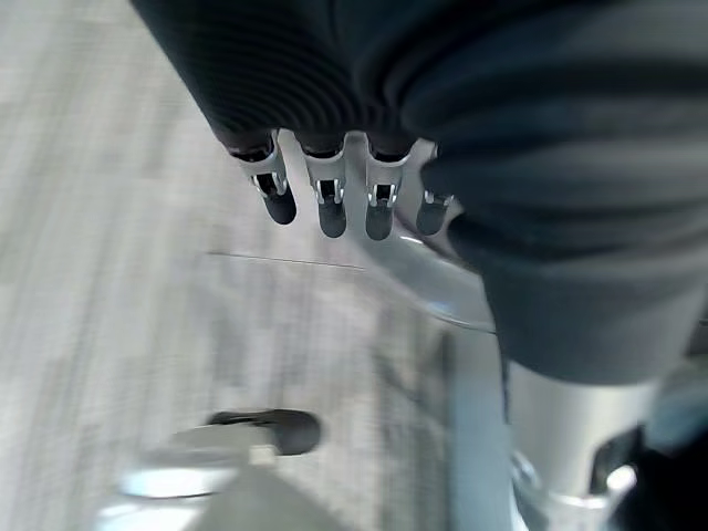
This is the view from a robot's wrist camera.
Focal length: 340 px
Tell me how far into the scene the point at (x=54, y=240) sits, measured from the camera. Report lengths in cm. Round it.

I'd say 52 centimeters.

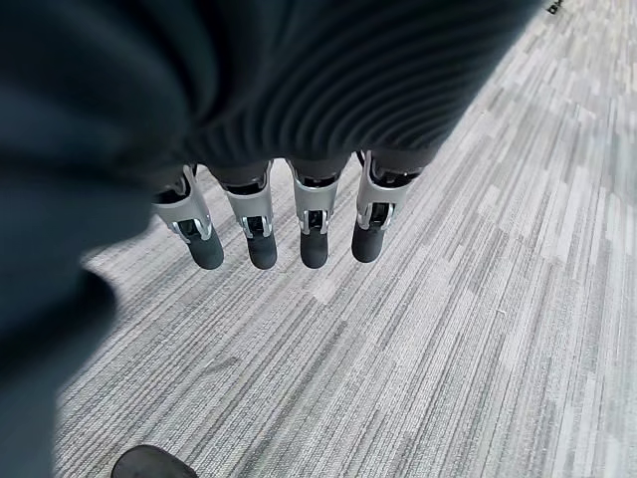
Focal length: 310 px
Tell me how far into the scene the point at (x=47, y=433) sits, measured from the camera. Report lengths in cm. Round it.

I'd say 7 centimeters.

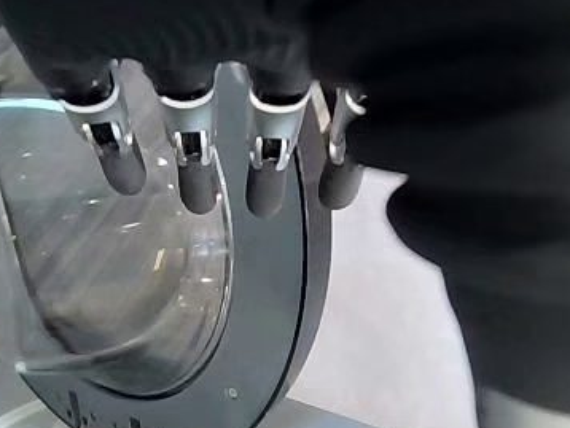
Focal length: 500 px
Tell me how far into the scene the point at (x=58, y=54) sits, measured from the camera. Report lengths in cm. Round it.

I'd say 10 centimeters.

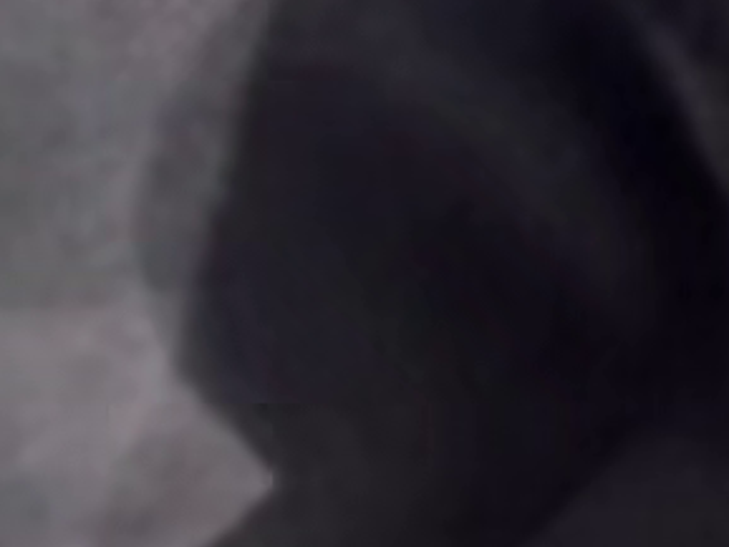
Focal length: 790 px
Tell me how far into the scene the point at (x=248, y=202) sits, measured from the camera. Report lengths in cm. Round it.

I'd say 8 centimeters.

